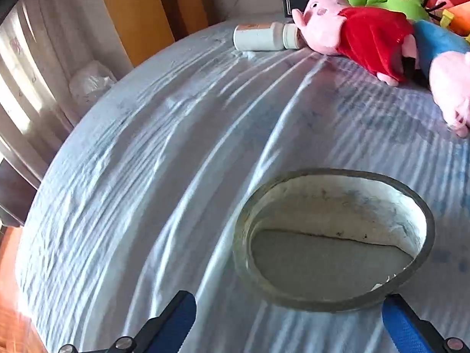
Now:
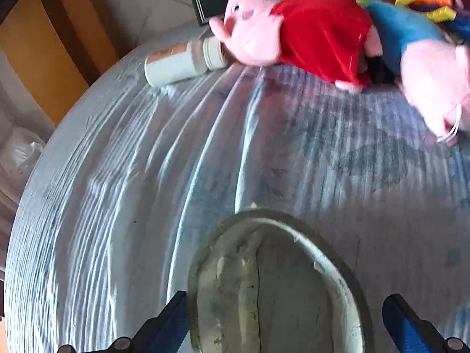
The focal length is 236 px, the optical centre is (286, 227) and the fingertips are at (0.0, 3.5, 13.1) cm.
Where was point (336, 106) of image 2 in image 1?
[373, 89]
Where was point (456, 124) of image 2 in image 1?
[464, 115]
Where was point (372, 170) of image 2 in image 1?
[385, 130]
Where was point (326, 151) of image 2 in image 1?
[354, 111]
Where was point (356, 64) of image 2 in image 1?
[393, 61]
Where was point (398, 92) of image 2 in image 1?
[428, 93]
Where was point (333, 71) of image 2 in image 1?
[375, 63]
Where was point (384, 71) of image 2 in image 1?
[422, 75]
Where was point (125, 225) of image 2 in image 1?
[189, 124]
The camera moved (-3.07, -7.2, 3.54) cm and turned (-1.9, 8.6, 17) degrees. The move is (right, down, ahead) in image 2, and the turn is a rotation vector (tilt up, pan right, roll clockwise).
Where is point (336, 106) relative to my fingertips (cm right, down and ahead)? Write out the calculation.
Match in image 1: (373, 89)
Lens distortion: too large to triangulate
Depth by eye ≈ 18.8 cm
Right of the camera ≈ 4.5 cm
Down from the camera ≈ -10.9 cm
Offset = (right, down, depth) − fingertips = (4.5, -10.9, 18.8) − (0.0, 3.5, 13.1) = (4.5, -14.4, 5.7) cm
Is that point where the fingertips would close? no
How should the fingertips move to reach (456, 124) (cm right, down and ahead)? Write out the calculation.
Match in image 1: (464, 115)
Lens distortion: large, but it has little effect on this depth
Without the rotation = (464, 115) rotated by (1.9, -8.6, -17) degrees = (379, 76)
Disparity in x = 379 − 456 = -77 px
Pixels from centre = 379 − 286 = 93 px
Depth = (focal length × move right − pixels from centre × move ahead) / disparity = (236 × (-3.07) − 93 × 3.54) / (-77) = (-724.52 − 329.22) / (-77) = -1053.74 / (-77) = 13.7 cm
Right of the camera ≈ 13.6 cm
Down from the camera ≈ -8.3 cm
Offset = (right, down, depth) − fingertips = (13.6, -8.3, 13.7) − (0.0, 3.5, 13.1) = (13.6, -11.8, 0.6) cm
Is that point where the fingertips would close? no
